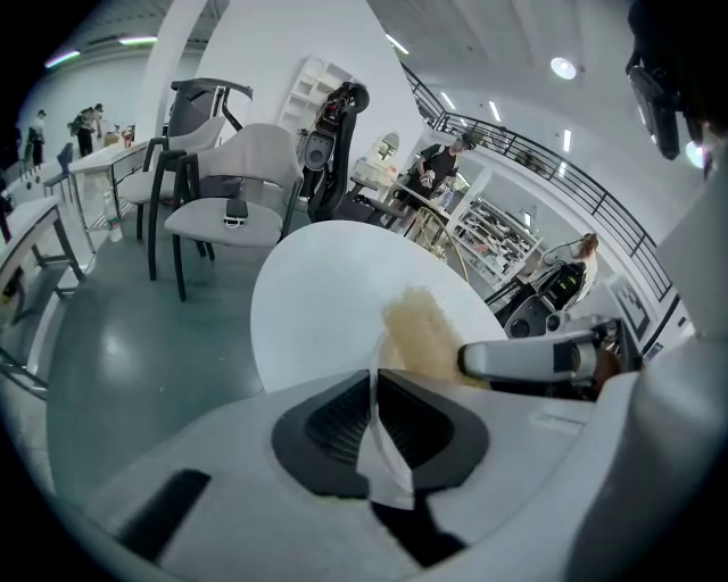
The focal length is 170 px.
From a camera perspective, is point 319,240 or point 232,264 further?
point 232,264

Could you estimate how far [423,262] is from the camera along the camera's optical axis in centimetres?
41.9

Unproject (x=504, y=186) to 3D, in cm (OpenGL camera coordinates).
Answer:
(358.2, 264.1, -346.6)

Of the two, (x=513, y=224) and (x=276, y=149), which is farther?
(x=513, y=224)

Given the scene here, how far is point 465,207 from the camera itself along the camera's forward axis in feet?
13.83

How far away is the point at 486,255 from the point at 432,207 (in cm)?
374.8

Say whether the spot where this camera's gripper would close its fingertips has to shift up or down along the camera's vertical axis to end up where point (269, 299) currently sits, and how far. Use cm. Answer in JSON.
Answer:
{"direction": "up", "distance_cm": 4.0}

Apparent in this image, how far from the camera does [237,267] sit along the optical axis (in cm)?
91.1

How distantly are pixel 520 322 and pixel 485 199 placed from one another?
4348 millimetres

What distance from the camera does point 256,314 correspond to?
138mm

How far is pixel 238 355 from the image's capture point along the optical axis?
618mm

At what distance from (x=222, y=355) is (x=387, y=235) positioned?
0.82 m

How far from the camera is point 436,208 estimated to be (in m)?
1.29

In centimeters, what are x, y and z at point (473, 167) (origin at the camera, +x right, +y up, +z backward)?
(294.1, 335.0, -381.8)

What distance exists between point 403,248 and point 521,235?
4.92m

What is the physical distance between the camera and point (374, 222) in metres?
1.00

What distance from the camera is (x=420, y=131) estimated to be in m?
2.97

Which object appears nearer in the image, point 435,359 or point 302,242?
point 435,359

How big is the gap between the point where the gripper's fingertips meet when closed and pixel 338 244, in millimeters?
217

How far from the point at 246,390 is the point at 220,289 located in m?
0.56

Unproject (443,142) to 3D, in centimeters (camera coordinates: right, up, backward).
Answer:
(227.2, 443.6, -412.2)

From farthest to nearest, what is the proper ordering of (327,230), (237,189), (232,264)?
1. (237,189)
2. (232,264)
3. (327,230)

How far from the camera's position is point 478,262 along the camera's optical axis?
4.20m

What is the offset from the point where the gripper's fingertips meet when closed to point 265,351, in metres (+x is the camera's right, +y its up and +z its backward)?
(-0.094, -0.001, -0.015)

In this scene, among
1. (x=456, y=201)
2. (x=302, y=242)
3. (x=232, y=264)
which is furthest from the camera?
(x=456, y=201)

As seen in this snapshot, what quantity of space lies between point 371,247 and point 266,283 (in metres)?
0.22

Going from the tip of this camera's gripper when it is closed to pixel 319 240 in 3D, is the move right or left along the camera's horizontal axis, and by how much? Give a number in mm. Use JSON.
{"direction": "left", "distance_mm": 85}
